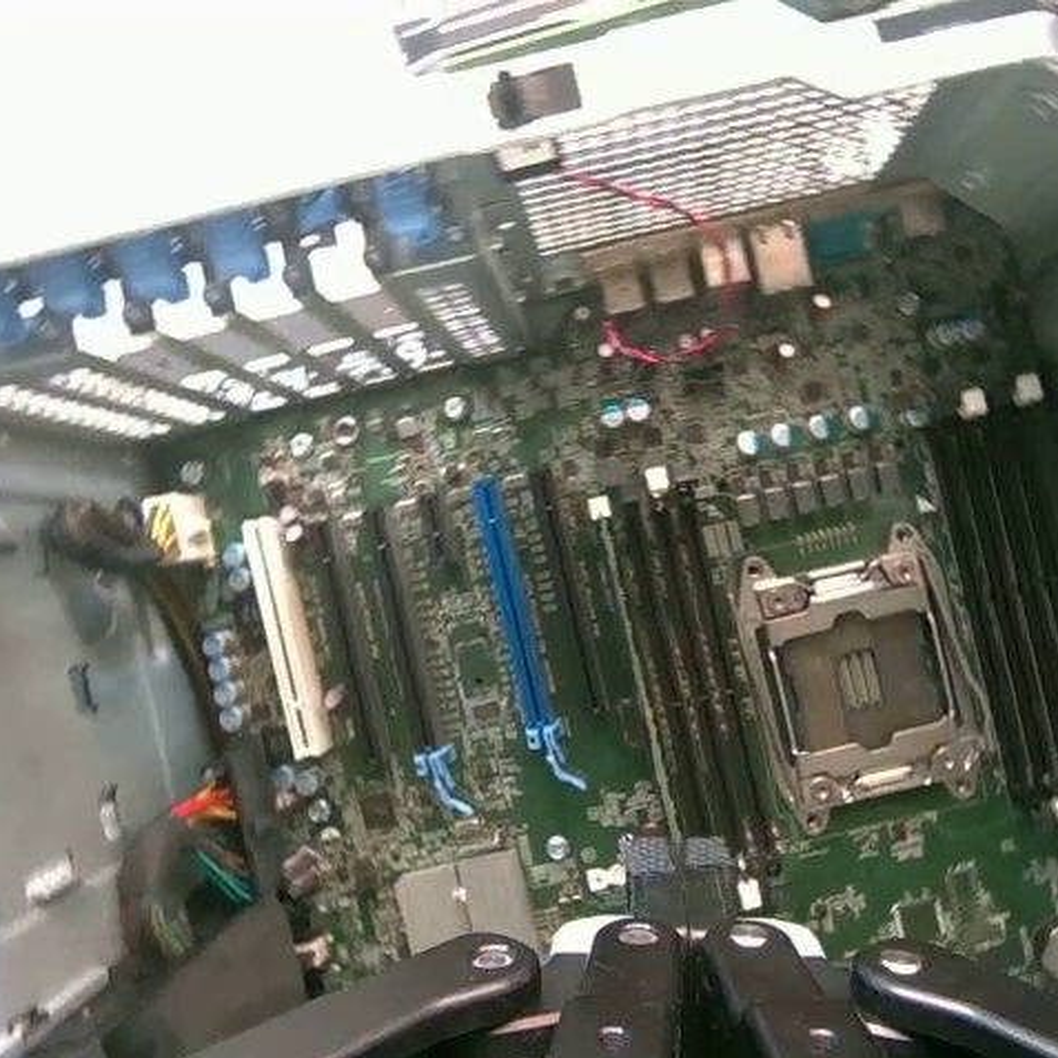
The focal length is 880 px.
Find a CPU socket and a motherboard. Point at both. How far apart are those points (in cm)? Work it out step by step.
CPU socket: at (850, 644), depth ≈ 31.7 cm
Motherboard: at (555, 608), depth ≈ 31.9 cm
Difference in the image plane ≈ 10.8 cm
Depth difference = 31.9 − 31.7 = 0.2 cm
Total distance = √(difference in the image plane² + depth difference²) = √(10.8² + 0.2²) = 10.8 cm
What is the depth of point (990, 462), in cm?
31.7
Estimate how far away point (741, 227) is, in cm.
29.2
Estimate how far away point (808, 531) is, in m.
0.320
